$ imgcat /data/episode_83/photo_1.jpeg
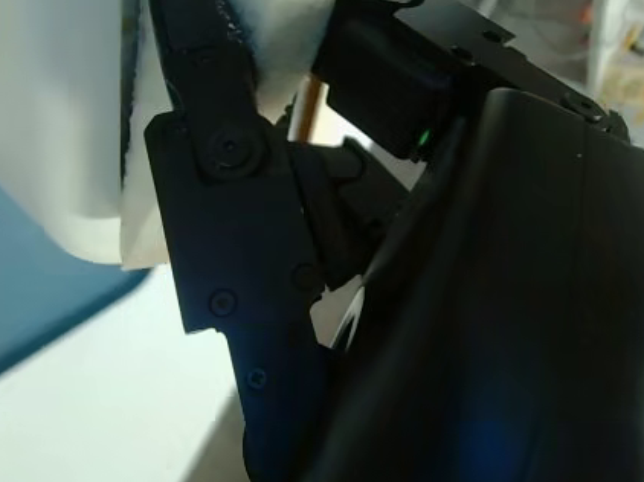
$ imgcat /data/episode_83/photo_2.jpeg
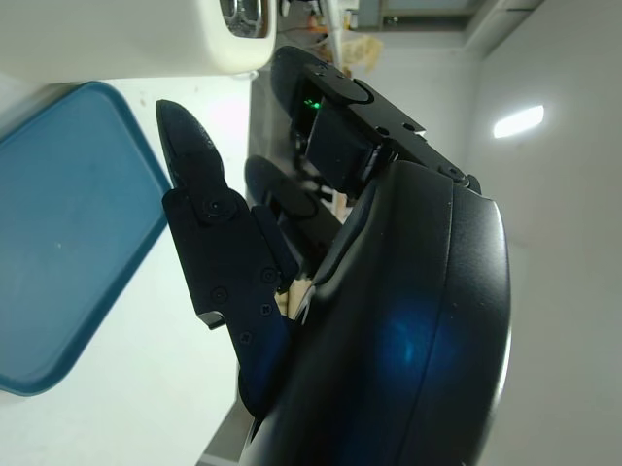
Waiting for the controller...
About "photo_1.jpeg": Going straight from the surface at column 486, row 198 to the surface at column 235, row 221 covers 39 millimeters.
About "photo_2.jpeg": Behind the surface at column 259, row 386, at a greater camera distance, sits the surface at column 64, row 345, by 201 millimeters.
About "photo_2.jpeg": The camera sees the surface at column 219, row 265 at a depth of 75 millimeters.
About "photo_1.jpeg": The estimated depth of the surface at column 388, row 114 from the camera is 98 millimeters.
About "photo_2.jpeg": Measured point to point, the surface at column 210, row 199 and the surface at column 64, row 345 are 292 millimeters apart.
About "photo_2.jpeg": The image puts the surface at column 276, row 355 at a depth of 68 millimeters.
